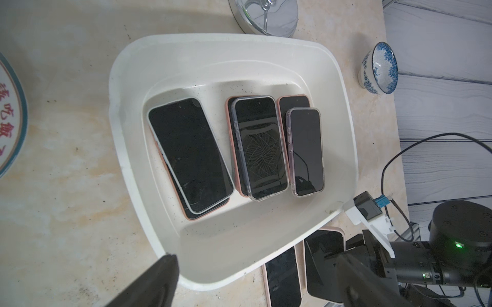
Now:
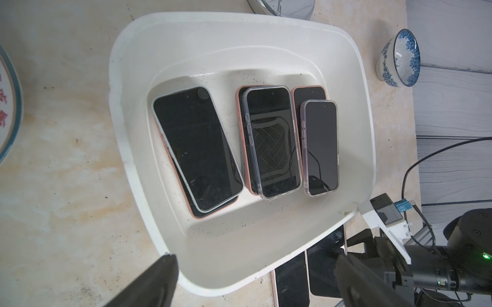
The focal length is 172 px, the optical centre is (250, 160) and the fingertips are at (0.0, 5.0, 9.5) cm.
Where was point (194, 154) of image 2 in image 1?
[187, 160]
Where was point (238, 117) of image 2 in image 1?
[228, 125]
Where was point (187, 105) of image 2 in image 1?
[180, 115]
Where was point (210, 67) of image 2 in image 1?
[201, 79]
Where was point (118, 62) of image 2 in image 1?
[117, 79]
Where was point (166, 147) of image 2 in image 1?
[160, 154]
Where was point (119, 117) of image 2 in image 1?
[118, 127]
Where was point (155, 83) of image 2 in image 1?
[151, 95]
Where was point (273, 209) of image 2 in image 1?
[263, 211]
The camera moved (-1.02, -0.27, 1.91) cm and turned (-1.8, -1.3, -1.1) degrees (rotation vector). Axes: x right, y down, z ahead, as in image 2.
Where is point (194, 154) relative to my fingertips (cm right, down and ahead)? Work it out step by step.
Match in image 1: (187, 160)
Lens distortion: small
Without the rotation = (187, 160) rotated by (1.8, 1.3, 1.1) degrees = (191, 153)
Shift in x = 191 - 194 = -3 px, too small to triangulate
Depth ≈ 22.9 cm
Right of the camera = (x - centre x) * depth / focal length = (194 - 250) * 22.9 / 172 = -7.5 cm
Down from the camera = (y - centre y) * depth / focal length = (154 - 160) * 22.9 / 172 = -0.8 cm
From the fingertips = (right, down, depth) - fingertips = (-7.5, -0.8, 22.9) - (0.0, 5.0, 9.5) = (-7.5, -5.8, 13.4) cm
Is that point where the fingertips would close? no
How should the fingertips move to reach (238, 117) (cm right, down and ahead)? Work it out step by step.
Match in image 1: (228, 125)
Lens distortion: small
Without the rotation = (228, 125) rotated by (1.8, 1.3, 1.1) degrees = (233, 119)
Shift in x = 233 - 238 = -5 px, too small to triangulate
Depth ≈ 24.2 cm
Right of the camera ≈ -1.7 cm
Down from the camera ≈ -5.6 cm
From the fingertips = (right, down, depth) - fingertips = (-1.7, -5.6, 24.2) - (0.0, 5.0, 9.5) = (-1.7, -10.6, 14.7) cm
Is that point where the fingertips would close? no
